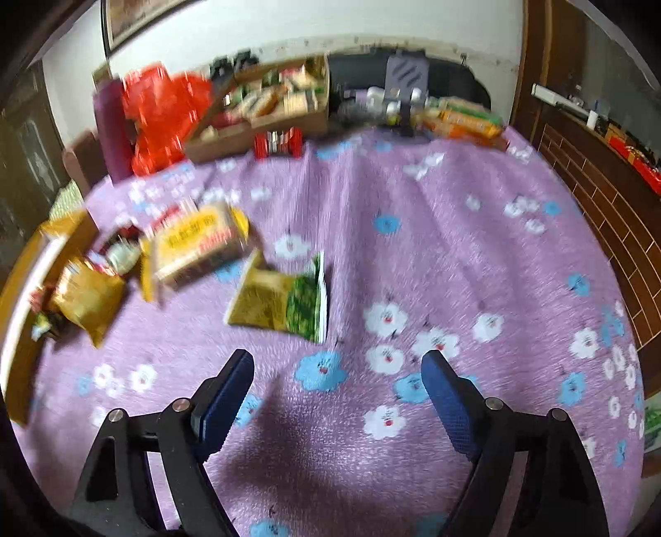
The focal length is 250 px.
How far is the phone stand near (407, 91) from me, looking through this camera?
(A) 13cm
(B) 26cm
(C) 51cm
B
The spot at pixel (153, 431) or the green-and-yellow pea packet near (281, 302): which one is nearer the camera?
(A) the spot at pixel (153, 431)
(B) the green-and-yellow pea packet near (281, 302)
A
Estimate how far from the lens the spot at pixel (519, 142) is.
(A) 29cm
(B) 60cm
A
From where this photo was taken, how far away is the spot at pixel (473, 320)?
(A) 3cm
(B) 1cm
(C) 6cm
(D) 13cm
D
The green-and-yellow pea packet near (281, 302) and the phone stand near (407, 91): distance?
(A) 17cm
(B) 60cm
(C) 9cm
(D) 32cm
D
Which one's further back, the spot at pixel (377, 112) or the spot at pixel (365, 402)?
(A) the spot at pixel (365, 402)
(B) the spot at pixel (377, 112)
B
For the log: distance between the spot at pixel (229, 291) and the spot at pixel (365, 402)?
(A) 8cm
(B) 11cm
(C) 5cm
B
